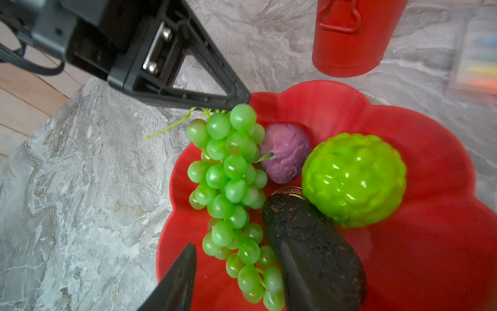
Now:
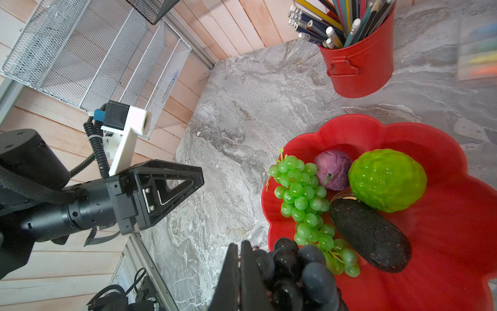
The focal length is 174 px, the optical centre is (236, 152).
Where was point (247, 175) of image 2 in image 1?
[172, 136]
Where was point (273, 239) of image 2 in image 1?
[171, 232]
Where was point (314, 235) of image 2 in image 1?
[235, 240]
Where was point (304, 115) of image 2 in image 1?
[268, 81]
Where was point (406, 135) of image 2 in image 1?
[396, 126]
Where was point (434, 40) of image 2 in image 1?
[431, 39]
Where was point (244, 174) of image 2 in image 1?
[168, 133]
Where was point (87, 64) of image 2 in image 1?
out of view
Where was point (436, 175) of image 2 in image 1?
[417, 190]
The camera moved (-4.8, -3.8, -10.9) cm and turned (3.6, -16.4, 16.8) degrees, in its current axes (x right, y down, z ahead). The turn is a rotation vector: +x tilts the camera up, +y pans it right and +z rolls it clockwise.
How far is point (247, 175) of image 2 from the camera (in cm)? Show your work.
Same point in image 1: (172, 136)
Lens distortion: small
Corrected for the turn = (172, 136) rotated by (-3.6, 16.4, -16.8) degrees = (224, 159)
Parallax in x = 224 - 247 = -23 px
Pixels from centre = 224 - 236 = -12 px
Depth = (focal length * move right - pixels from centre * move ahead) / parallax = (174 * (-4.8) - (-12) * (-10.9)) / (-23) = (-835.2 - 130.8) / (-23) = -966 / (-23) = 42.0 cm
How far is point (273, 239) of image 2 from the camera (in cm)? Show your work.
Same point in image 1: (171, 232)
Lens distortion: small, but non-square pixels can throw off triangulation
Depth ~ 27.5 cm
